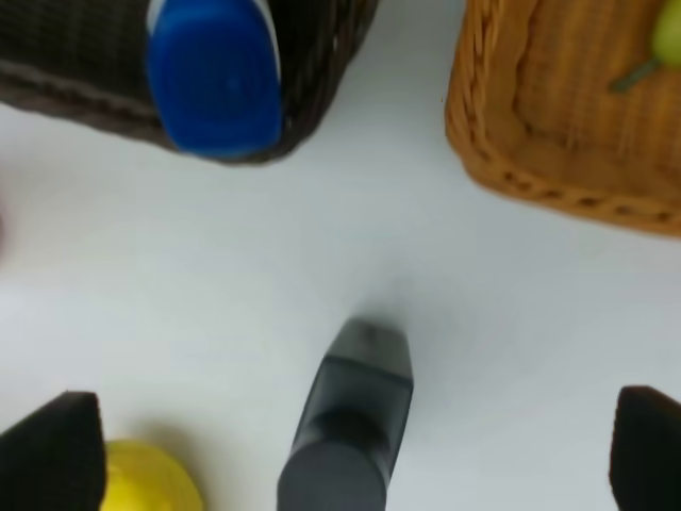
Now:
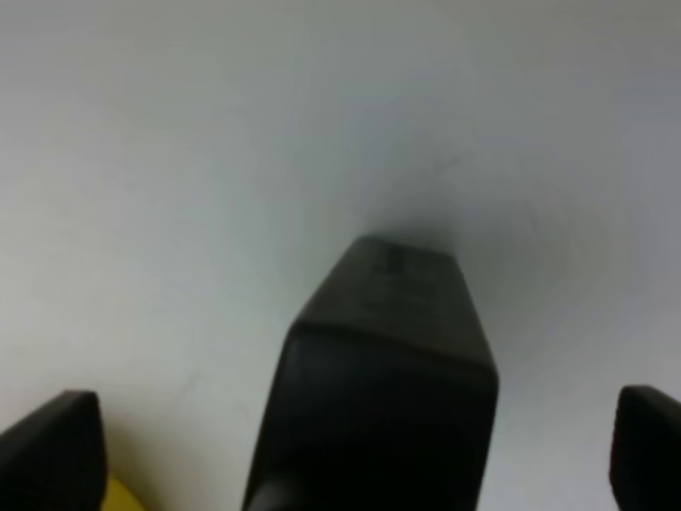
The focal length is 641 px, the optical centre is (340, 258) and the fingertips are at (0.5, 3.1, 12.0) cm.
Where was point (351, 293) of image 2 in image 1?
[348, 345]
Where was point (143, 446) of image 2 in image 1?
[195, 444]
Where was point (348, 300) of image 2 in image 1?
[347, 348]
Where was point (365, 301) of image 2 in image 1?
[357, 350]
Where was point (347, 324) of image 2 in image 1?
[347, 357]
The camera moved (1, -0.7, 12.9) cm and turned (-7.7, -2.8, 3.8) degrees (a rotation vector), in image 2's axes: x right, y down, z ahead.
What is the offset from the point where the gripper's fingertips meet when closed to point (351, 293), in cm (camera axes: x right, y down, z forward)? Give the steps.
Match in image 1: (348, 345)
Lens distortion: small
With the camera's turn undone = (348, 345) rotated by (7.7, 2.8, -3.8) degrees = (382, 257)
Parallax in y = 257 − 293 = -36 px
Pixels from centre = 257 − 258 = -1 px
Depth = (focal length × move down − pixels from centre × move ahead) / parallax = (641 × (-0.7) − (-1) × 12.9) / (-36) = (-448.7 − (-12.9)) / (-36) = -435.8 / (-36) = 12.1 cm
Right of the camera = (x − centre x) × depth / focal length = (351 − 340) × 12.1 / 641 = 0.2 cm
Down from the camera = (y − centre y) × depth / focal length = (293 − 258) × 12.1 / 641 = 0.7 cm
From the fingertips = (right, down, depth) − fingertips = (0.2, 0.7, 12.1) − (0.5, 3.1, 12.0) = (-0.3, -2.4, 0.1) cm
Between the fingers? no
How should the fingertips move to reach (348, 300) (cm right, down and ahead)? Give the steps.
Match in image 1: (347, 348)
Lens distortion: small
With the camera's turn undone = (347, 348) rotated by (7.7, 2.8, -3.8) degrees = (381, 260)
Parallax in y = 260 − 300 = -40 px
Pixels from centre = 260 − 258 = 2 px
Depth = (focal length × move down − pixels from centre × move ahead) / parallax = (641 × (-0.7) − 2 × 12.9) / (-40) = (-448.7 − 25.8) / (-40) = -474.5 / (-40) = 11.9 cm
Right of the camera = (x − centre x) × depth / focal length = (348 − 340) × 11.9 / 641 = 0.1 cm
Down from the camera = (y − centre y) × depth / focal length = (300 − 258) × 11.9 / 641 = 0.8 cm
From the fingertips = (right, down, depth) − fingertips = (0.1, 0.8, 11.9) − (0.5, 3.1, 12.0) = (-0.4, -2.3, -0.1) cm
Between the fingers? no
